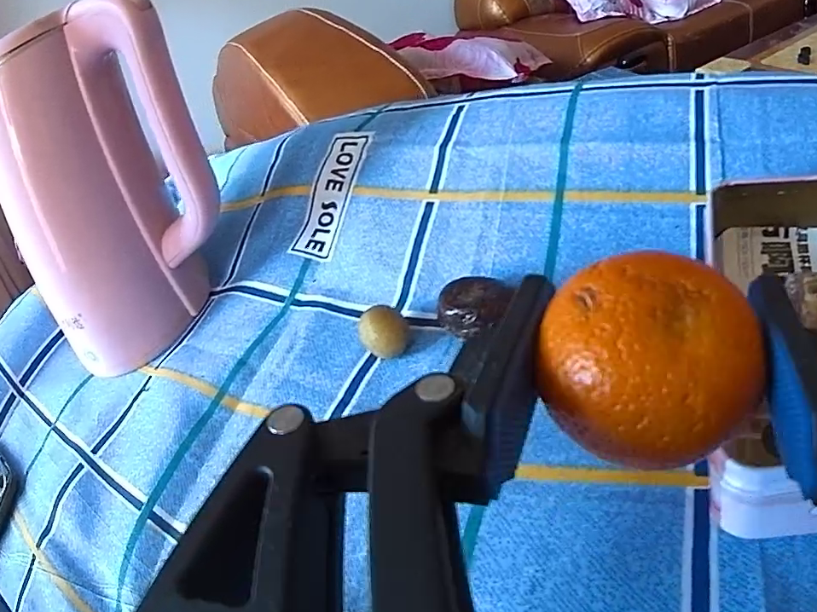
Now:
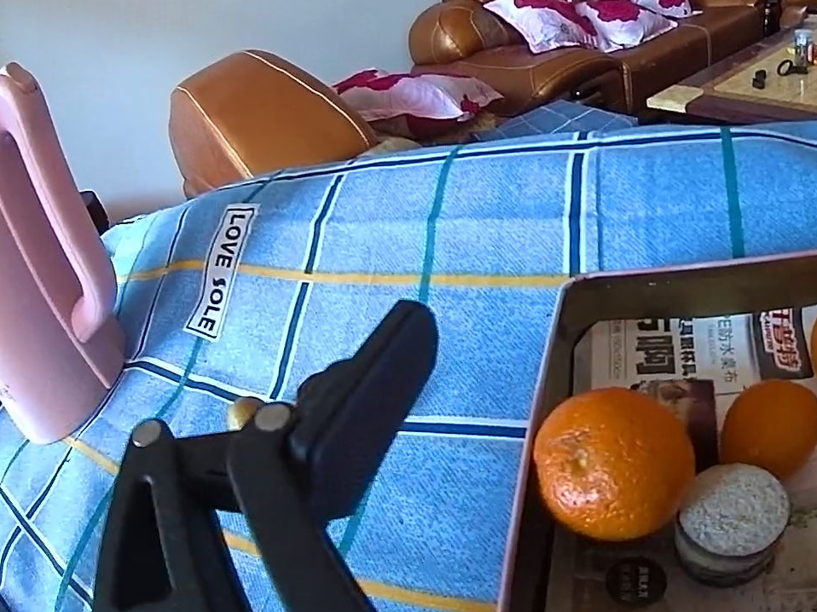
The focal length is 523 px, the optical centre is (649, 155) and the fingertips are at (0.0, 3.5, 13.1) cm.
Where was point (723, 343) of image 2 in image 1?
out of view
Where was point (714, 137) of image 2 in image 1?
[815, 82]
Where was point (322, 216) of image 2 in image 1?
[447, 140]
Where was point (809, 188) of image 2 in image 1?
out of view
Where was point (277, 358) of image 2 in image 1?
[401, 272]
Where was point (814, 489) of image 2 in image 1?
out of view
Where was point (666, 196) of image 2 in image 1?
[779, 127]
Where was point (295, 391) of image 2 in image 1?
[428, 304]
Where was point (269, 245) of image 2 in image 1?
[387, 168]
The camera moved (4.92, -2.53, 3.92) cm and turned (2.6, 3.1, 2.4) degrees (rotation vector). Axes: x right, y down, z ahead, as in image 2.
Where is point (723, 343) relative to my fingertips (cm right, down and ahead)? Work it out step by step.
Same point in image 1: out of view, so can't triangulate
Depth by eye: about 21.3 cm
Right of the camera: about 3.2 cm
Down from the camera: about 8.0 cm
Offset = (right, down, depth) - fingertips = (3.2, 8.0, 21.3) - (0.0, 3.5, 13.1) = (3.2, 4.5, 8.2) cm
Is that point where the fingertips would close? no
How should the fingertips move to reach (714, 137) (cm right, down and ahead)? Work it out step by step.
Same point in image 1: (815, 82)
Lens distortion: too large to triangulate
Depth by eye: about 27.9 cm
Right of the camera = (x - centre x) * depth / focal length = (714 - 649) * 27.9 / 523 = 3.5 cm
Down from the camera = (y - centre y) * depth / focal length = (137 - 155) * 27.9 / 523 = -1.0 cm
Offset = (right, down, depth) - fingertips = (3.5, -1.0, 27.9) - (0.0, 3.5, 13.1) = (3.5, -4.5, 14.8) cm
Is that point where the fingertips would close? no
